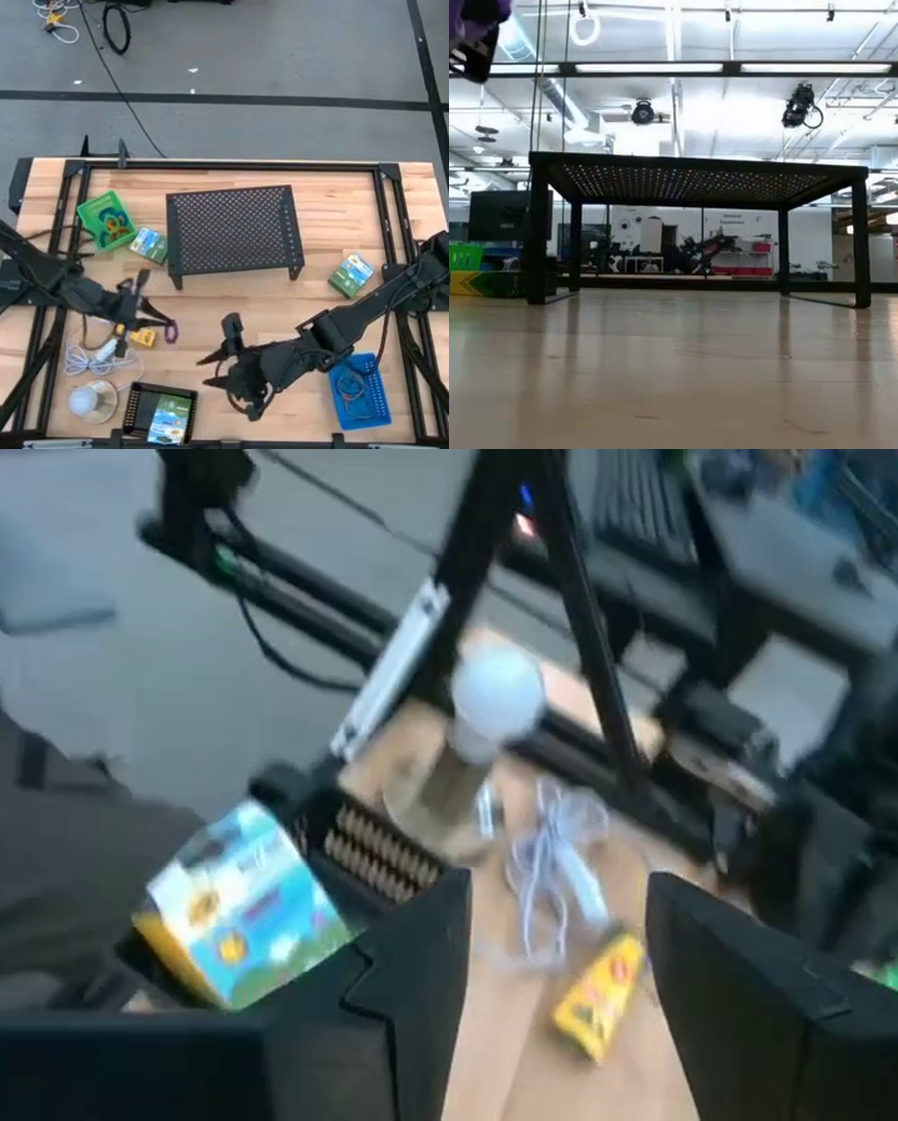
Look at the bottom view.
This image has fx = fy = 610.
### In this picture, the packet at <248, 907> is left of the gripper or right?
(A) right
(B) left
(B)

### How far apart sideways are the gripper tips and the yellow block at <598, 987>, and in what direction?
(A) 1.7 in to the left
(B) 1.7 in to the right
(B)

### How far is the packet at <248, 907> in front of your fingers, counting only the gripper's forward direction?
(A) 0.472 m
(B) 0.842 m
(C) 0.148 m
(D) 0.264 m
(C)

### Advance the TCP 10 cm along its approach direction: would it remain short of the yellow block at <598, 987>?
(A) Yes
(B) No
(A)

